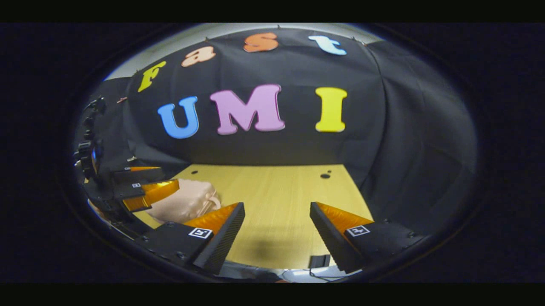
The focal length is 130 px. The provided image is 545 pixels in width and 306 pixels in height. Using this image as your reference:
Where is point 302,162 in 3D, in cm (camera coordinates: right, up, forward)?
(17.1, 0.5, 72.4)

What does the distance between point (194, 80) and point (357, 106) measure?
0.897 meters

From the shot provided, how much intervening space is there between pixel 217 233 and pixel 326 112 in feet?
2.109

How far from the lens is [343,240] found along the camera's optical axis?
6.1 cm

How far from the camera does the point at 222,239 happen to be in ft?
0.232

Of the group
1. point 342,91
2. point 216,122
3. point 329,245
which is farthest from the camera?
point 216,122

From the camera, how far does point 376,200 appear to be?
1.931 ft

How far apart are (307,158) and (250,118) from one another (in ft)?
1.285

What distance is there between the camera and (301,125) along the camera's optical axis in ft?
1.945

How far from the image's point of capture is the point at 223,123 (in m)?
0.619

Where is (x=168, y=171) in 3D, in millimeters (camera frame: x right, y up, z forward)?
(-860, -77, 777)

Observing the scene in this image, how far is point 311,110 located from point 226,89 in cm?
43.2

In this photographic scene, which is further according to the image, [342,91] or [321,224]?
[342,91]

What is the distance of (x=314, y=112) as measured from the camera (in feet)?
1.791

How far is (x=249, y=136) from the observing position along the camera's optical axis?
655mm

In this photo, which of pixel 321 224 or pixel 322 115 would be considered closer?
pixel 321 224

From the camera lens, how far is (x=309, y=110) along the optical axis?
544mm

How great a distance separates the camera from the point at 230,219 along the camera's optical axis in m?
0.102

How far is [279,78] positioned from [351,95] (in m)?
0.368

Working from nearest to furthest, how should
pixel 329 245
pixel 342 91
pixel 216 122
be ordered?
pixel 329 245, pixel 342 91, pixel 216 122

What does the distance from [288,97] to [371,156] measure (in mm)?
641

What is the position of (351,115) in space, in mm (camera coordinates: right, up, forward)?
(403, 279, 518)
